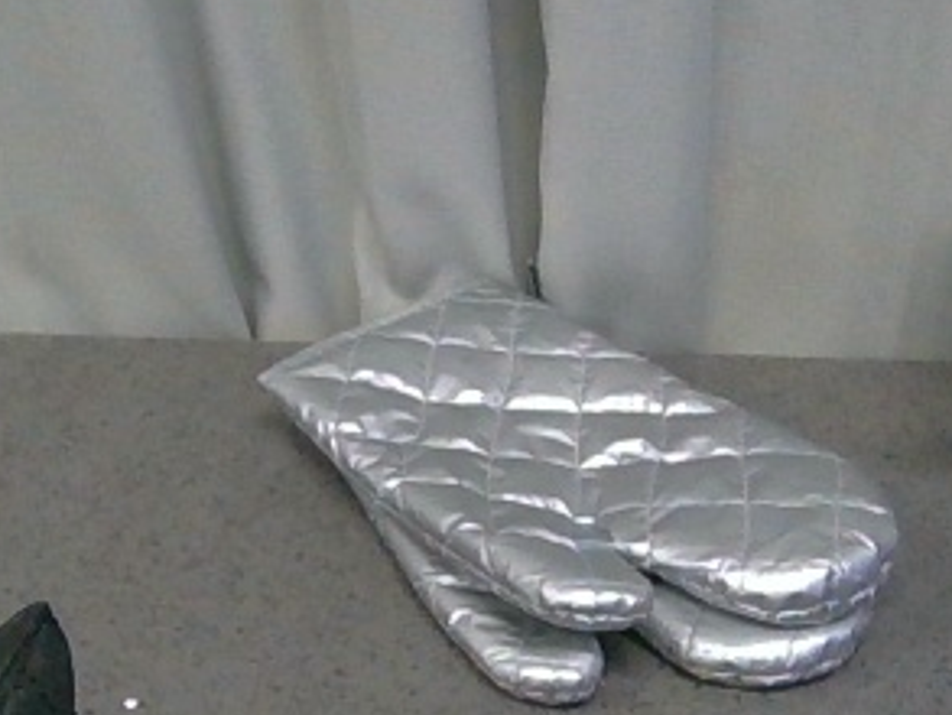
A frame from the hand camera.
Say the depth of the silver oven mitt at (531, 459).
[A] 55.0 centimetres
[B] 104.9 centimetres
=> [A]
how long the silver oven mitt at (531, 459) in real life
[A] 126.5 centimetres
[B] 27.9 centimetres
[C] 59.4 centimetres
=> [B]
